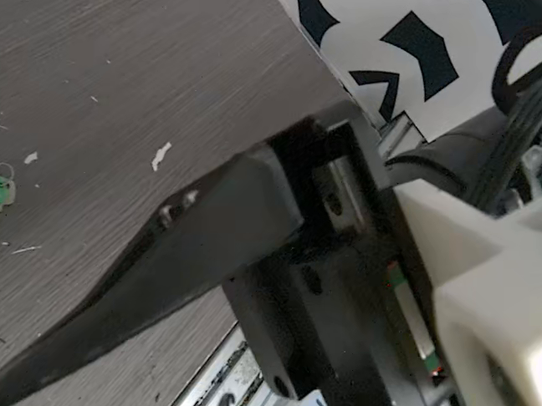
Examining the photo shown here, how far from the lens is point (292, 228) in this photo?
4.89 inches

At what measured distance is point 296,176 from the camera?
14.1 centimetres

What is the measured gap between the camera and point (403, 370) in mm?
132

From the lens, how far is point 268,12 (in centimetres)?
70.0

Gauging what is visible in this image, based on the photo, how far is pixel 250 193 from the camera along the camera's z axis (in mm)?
122

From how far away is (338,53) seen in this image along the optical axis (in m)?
0.787

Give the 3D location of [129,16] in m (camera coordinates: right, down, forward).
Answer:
(-0.135, -0.168, 0.577)

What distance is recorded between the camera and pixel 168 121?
555 mm

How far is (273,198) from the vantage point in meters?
0.123

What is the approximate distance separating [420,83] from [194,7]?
0.996 ft

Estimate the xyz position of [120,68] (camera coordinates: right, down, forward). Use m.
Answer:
(-0.137, -0.115, 0.547)

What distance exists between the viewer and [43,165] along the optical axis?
468mm

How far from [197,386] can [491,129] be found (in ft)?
1.170

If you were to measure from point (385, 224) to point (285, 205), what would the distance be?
0.026 meters

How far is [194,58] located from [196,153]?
10.5 cm

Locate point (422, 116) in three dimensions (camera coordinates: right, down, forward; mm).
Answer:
(210, -108, 765)
